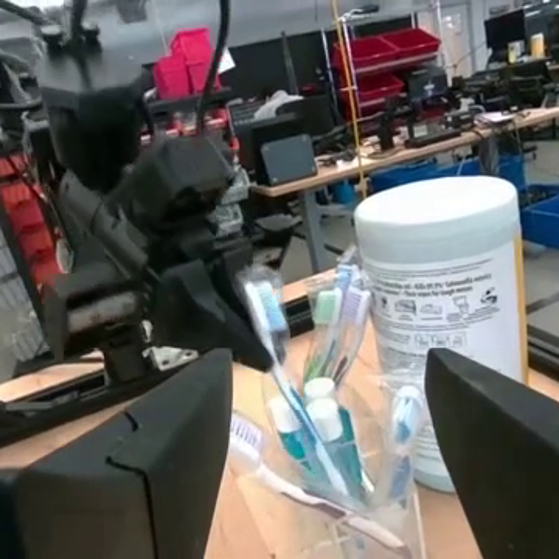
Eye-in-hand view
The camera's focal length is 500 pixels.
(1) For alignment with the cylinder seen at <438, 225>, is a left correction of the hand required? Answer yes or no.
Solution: No.
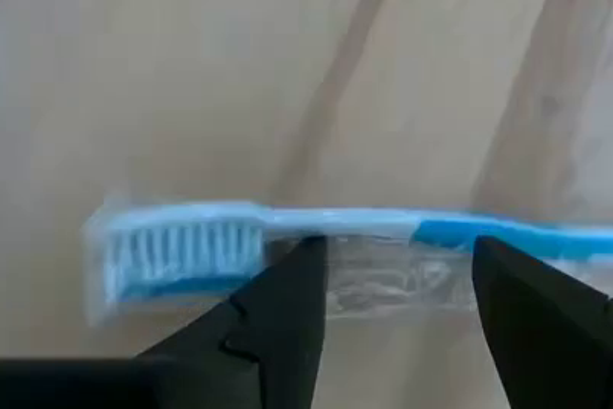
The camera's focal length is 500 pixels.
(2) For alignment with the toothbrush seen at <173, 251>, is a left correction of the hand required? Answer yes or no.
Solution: Yes.
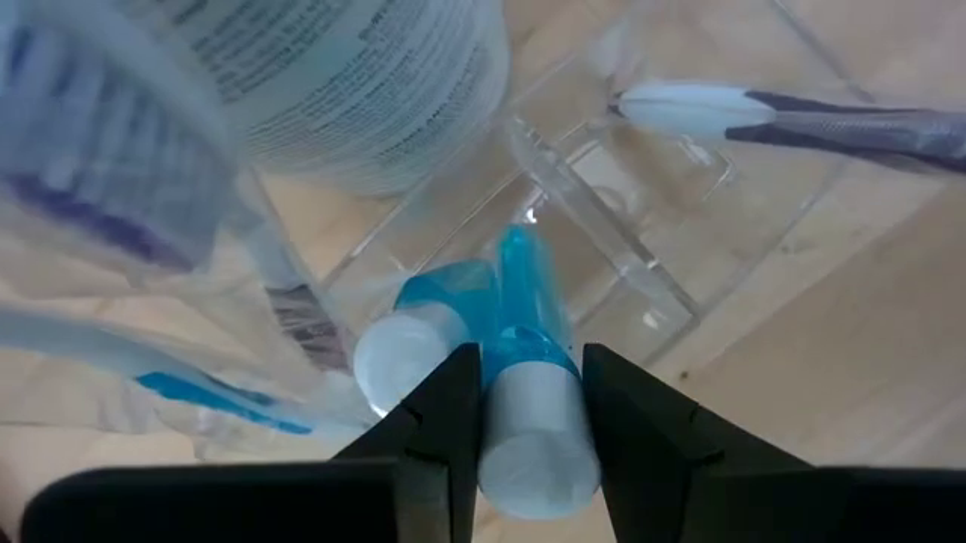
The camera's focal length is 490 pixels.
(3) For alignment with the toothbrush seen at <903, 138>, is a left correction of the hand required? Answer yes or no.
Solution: No.
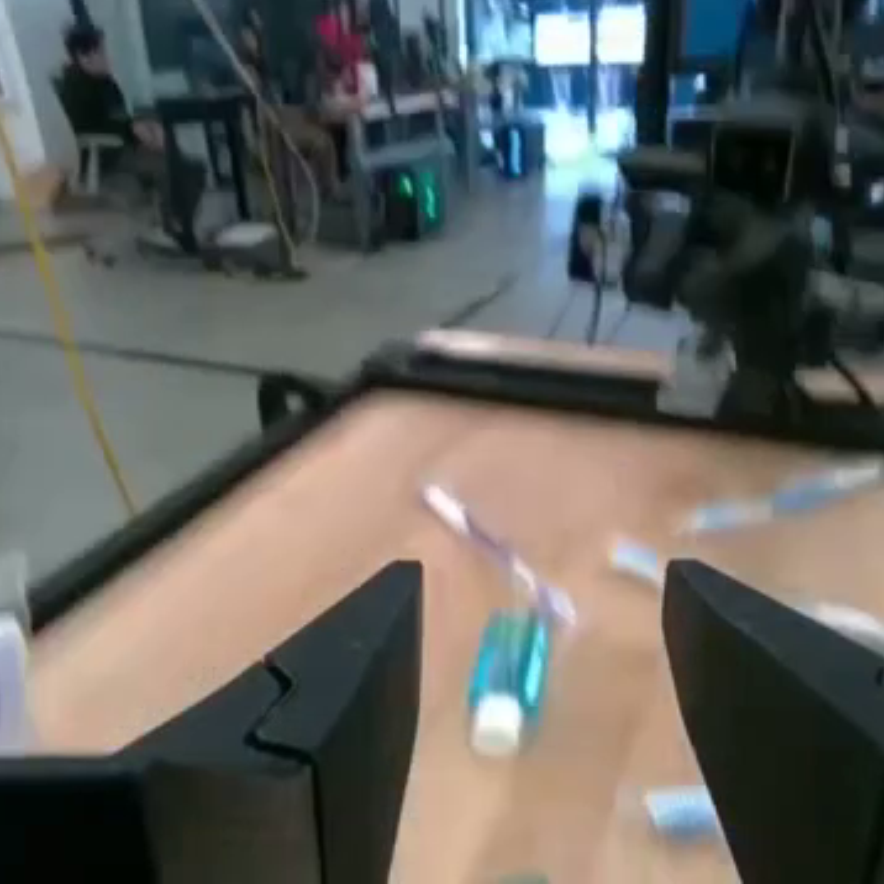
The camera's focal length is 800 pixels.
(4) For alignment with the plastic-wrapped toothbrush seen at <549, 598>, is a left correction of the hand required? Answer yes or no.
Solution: No.
